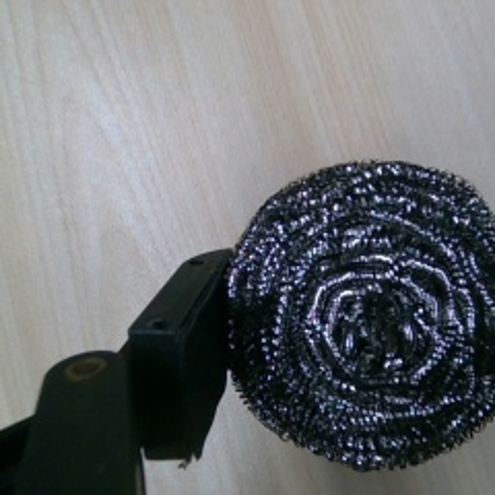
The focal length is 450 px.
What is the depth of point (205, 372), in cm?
7.1
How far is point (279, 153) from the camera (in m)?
0.139
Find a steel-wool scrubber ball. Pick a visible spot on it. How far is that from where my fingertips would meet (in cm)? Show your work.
Where the fingertips would meet: pixel (350, 273), depth ≈ 11.2 cm
Steel-wool scrubber ball: pixel (372, 283), depth ≈ 6.6 cm
Forward = object depth - fingertip depth = 6.6 - 11.2 = -4.6 cm
Right of the fingertips ≈ 0.0 cm
Down from the fingertips ≈ -0.1 cm
Distance = sqrt(forward^2 + right^2 + down^2) = sqrt((-4.6)^2 + 0.0^2 + (-0.1)^2) = 4.6 cm
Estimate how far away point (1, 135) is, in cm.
14.1
